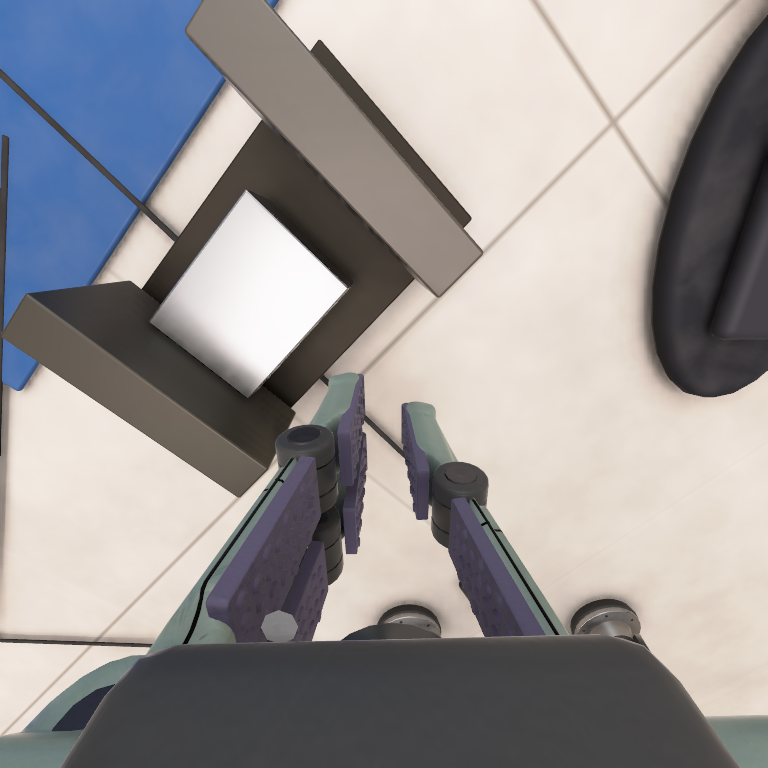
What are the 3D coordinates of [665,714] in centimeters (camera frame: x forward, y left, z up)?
(1.7, -1.3, -1.6)

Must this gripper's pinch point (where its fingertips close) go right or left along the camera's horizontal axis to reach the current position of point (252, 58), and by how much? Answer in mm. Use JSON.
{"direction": "left", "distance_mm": 60}

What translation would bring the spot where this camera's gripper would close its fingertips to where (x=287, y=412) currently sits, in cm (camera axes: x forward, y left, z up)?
(18.0, 8.5, -0.3)

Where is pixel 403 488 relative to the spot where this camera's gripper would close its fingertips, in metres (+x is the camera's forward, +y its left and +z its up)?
(0.317, -0.025, -0.111)

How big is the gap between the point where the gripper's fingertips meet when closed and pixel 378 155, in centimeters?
14.3

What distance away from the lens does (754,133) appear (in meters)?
0.29

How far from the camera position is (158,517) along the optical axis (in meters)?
0.46

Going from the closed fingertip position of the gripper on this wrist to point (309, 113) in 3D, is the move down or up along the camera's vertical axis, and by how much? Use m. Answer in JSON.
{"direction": "up", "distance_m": 0.152}

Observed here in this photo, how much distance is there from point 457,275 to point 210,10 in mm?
162

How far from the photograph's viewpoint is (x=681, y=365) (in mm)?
361

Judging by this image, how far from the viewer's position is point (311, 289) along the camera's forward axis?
0.814 feet

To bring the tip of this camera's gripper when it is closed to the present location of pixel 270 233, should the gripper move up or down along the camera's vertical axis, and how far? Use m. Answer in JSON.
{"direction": "up", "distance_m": 0.123}

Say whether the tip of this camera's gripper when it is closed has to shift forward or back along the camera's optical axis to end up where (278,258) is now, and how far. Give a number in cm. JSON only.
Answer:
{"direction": "forward", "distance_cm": 11.0}

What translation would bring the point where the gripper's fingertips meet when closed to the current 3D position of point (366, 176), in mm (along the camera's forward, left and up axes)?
(48, 9, 128)

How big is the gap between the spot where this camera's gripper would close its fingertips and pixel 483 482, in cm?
4.7

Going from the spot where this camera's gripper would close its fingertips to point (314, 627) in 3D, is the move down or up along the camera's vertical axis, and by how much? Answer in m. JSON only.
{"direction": "down", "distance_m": 0.037}

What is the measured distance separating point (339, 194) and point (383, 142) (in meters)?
0.03

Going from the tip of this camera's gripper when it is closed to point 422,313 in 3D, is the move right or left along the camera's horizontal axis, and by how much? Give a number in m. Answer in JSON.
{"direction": "right", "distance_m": 0.040}

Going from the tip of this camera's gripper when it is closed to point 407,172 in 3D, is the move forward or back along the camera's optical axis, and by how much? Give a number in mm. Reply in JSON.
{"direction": "forward", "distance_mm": 47}
